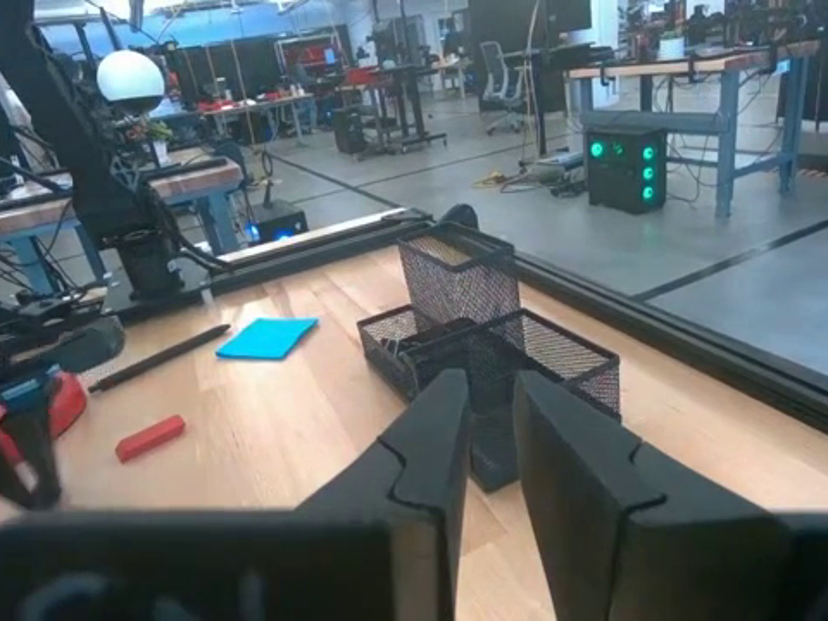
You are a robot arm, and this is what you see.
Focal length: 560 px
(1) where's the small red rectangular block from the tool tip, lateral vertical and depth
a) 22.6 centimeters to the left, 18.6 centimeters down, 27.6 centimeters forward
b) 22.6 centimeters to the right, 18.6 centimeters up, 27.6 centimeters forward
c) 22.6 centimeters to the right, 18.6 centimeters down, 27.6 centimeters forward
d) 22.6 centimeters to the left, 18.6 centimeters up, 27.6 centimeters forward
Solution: a) 22.6 centimeters to the left, 18.6 centimeters down, 27.6 centimeters forward
